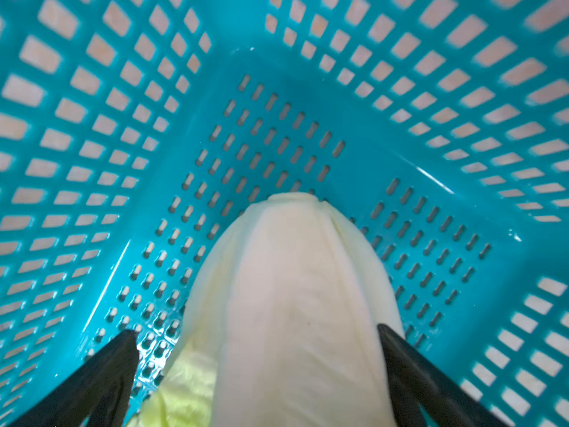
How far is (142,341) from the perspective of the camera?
5.55 inches

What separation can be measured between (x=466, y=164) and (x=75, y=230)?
186 mm

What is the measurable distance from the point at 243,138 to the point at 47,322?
13.9 cm

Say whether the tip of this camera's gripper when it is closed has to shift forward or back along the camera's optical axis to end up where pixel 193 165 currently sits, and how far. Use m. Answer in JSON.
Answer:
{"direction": "forward", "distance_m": 0.035}

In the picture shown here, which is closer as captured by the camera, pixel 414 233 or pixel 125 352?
pixel 125 352

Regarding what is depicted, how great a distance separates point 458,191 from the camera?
5.60 inches

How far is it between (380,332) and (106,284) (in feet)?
0.481

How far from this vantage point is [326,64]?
114 millimetres

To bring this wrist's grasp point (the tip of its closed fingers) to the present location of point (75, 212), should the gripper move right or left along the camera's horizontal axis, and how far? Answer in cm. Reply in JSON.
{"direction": "left", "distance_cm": 7.6}

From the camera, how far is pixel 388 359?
89 mm

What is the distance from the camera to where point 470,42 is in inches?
3.17

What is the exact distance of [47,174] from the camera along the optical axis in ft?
0.240

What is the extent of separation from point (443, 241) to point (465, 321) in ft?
0.147

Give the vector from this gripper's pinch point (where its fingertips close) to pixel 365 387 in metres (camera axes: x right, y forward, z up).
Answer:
(0.039, -0.012, -0.006)

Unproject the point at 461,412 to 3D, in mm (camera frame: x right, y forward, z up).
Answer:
(41, 65, -44)

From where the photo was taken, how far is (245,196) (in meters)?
0.136

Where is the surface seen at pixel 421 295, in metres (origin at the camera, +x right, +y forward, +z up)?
(0.077, 0.153, -0.044)

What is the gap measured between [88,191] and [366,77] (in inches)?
5.14

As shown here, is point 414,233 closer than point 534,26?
No

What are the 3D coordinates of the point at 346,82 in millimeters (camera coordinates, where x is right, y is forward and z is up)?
(29, 118, 59)

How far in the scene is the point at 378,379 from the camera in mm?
84

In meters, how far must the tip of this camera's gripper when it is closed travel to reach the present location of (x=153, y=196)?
0.089

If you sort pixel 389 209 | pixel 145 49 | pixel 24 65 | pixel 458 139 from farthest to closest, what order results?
pixel 389 209, pixel 458 139, pixel 145 49, pixel 24 65

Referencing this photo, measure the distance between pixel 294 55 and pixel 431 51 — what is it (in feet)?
0.191

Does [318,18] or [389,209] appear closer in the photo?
[318,18]

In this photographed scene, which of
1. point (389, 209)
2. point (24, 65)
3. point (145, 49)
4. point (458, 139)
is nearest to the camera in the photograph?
point (24, 65)

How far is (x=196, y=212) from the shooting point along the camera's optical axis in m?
0.134
